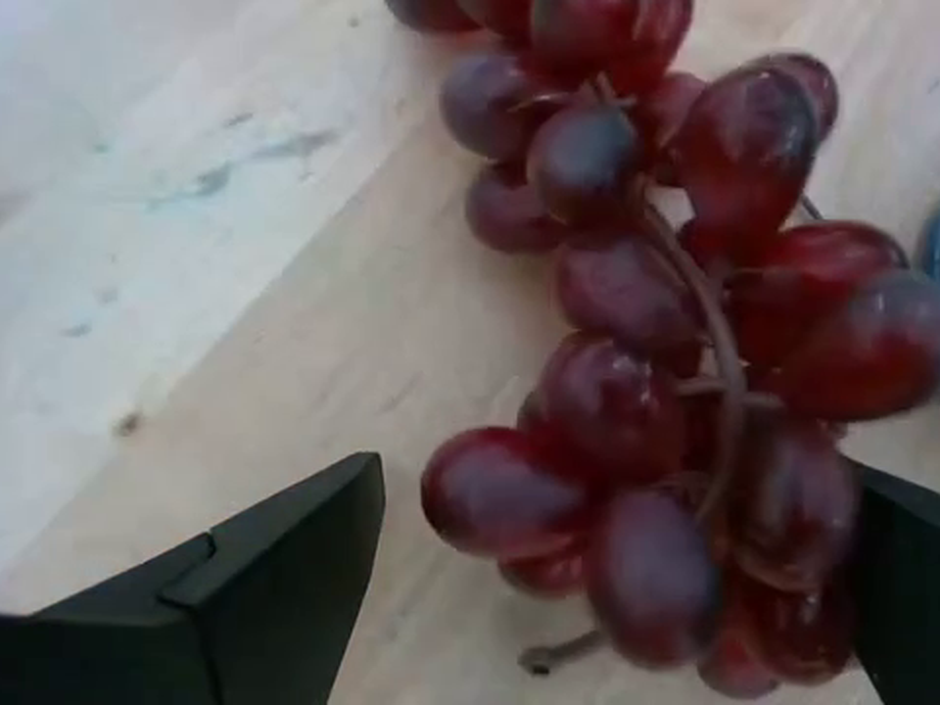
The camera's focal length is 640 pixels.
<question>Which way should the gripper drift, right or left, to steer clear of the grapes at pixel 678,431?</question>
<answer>left</answer>
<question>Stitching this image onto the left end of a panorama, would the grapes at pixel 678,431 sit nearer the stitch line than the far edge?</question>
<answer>yes</answer>
